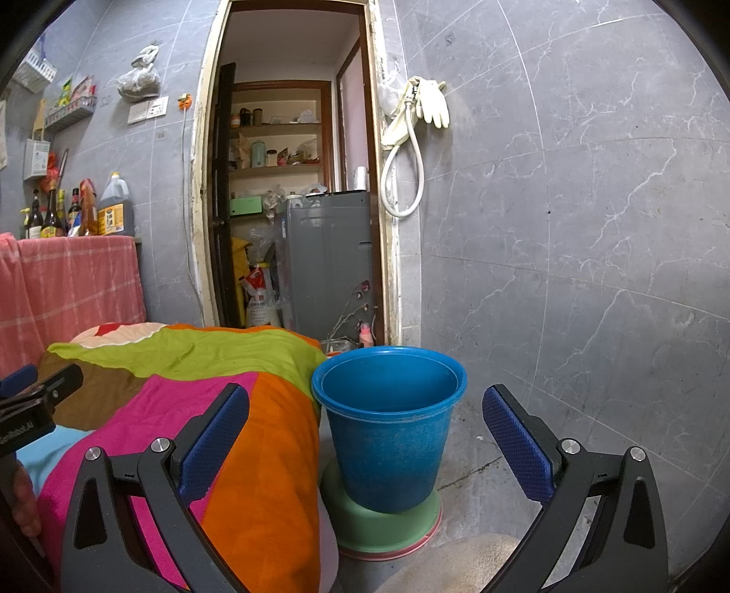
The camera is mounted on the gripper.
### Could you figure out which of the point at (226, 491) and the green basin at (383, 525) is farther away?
the green basin at (383, 525)

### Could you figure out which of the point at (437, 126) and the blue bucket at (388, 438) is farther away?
the point at (437, 126)

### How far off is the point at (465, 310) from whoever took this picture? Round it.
roughly 88 cm

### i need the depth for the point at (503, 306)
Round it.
roughly 71 cm

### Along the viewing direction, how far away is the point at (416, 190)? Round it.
roughly 103 cm

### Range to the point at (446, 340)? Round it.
roughly 100 cm

